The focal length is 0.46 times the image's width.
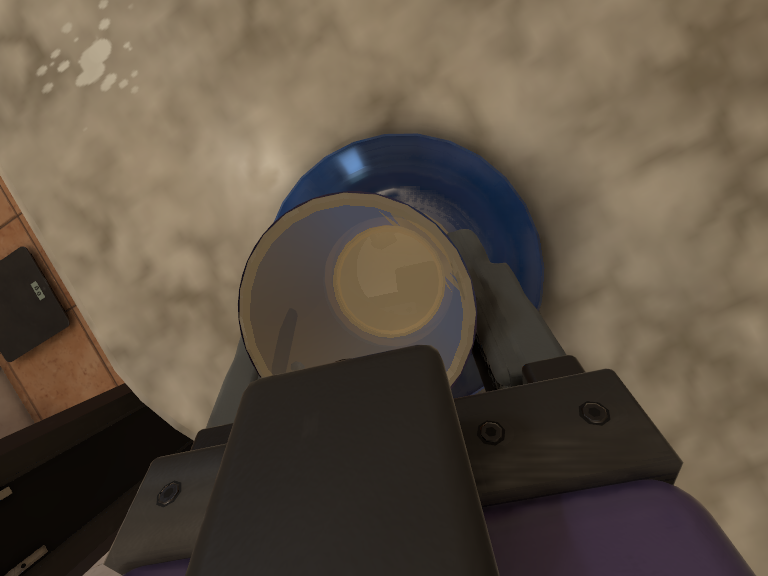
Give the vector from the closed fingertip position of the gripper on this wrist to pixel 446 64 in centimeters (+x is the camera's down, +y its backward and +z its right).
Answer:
(-11.2, -3.5, 3.5)

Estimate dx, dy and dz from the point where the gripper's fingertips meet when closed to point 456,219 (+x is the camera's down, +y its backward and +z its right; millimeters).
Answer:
(-33, -41, 41)

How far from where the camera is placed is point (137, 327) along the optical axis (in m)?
0.24

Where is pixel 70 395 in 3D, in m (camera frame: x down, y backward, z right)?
(0.369, -1.276, -1.077)

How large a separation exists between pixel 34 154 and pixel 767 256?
41.6 centimetres

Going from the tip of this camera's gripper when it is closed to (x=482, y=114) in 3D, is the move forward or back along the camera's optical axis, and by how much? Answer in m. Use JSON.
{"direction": "forward", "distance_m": 0.036}

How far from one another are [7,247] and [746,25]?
1.78 m

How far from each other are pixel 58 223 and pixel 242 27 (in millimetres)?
167

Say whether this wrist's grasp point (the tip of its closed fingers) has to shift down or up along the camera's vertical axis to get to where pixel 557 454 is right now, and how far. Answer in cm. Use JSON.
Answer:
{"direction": "down", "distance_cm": 3.1}

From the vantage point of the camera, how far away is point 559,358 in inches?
3.32

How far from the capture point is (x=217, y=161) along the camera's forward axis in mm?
216

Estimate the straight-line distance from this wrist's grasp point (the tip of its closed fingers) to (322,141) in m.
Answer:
0.10

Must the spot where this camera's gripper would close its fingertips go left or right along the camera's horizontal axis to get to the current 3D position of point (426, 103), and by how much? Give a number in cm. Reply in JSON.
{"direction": "right", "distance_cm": 2.5}

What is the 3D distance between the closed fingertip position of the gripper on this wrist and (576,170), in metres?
0.12

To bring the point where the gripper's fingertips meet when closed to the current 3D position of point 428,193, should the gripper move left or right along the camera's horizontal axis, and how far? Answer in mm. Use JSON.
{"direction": "right", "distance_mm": 26}

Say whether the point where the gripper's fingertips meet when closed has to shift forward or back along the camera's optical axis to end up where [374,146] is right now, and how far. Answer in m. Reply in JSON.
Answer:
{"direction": "forward", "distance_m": 0.023}

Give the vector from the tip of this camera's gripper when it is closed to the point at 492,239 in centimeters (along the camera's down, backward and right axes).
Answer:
(-2.1, -3.6, 5.9)

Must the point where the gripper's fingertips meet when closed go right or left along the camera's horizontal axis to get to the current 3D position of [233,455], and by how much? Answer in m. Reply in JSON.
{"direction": "left", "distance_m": 0.017}

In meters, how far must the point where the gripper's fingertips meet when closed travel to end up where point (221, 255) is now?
0.12

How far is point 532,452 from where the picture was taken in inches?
2.39
